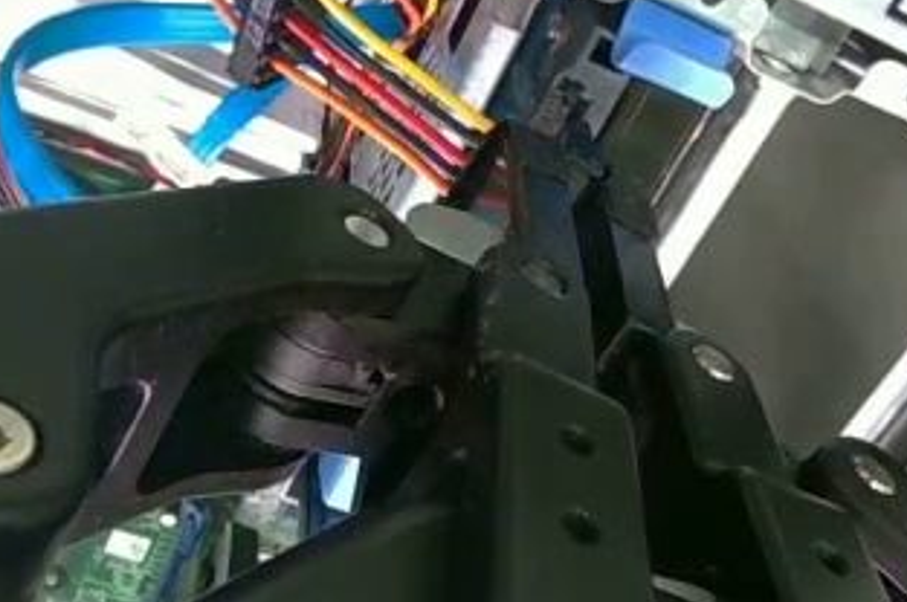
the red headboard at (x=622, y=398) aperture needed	not in the image
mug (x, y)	can't see any mug
